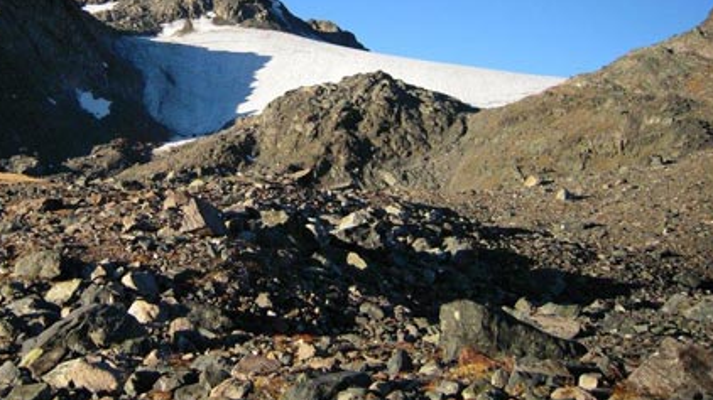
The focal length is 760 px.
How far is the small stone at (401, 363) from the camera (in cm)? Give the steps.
Opposite edges: (398, 348), (398, 376)
True span ≈ 23.8 cm
Span in the image = 376 - 348 = 28 px
Depth = focal length * true span / span in the image = 760 * 23.8 / 28 = 646.0 cm
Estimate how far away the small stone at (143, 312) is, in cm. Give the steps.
Opposite edges: (130, 305), (158, 319)
True span ≈ 33.2 cm
Span in the image = sqrt((158 - 130)^2 + (319 - 305)^2) = 31 px
Depth = focal length * true span / span in the image = 760 * 33.2 / 31 = 813.9 cm
